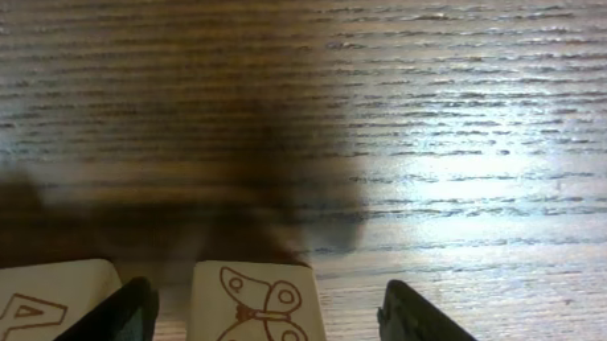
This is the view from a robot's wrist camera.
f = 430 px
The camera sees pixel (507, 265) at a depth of 11.9 cm.
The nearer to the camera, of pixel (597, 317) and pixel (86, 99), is pixel (86, 99).
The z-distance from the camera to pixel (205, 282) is 9.5 cm.
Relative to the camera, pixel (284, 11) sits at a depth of 7.3 cm.
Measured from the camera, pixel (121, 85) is 7.6 cm away.
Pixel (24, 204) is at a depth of 8.8 cm.
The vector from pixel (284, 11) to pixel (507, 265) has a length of 8.9 cm.
